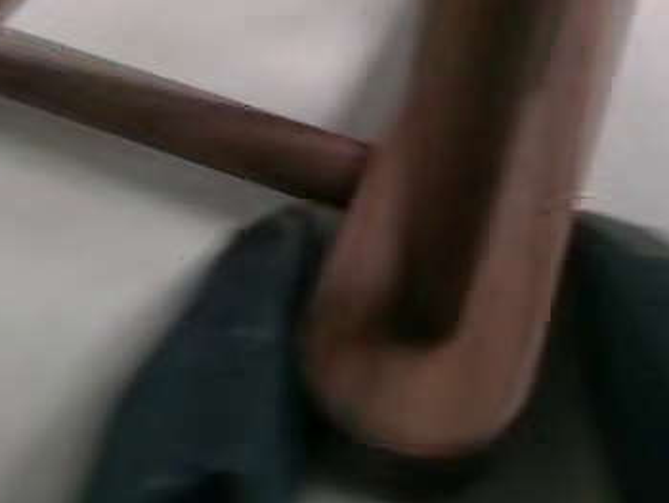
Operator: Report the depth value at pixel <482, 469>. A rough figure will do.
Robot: 8 cm
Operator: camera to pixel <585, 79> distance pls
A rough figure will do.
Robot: 11 cm
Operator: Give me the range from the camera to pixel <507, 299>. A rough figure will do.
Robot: 8 cm
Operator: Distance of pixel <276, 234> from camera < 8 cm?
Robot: No
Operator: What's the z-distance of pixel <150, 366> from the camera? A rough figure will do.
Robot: 8 cm
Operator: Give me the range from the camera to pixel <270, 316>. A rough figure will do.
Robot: 8 cm
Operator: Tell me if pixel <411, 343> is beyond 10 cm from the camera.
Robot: No
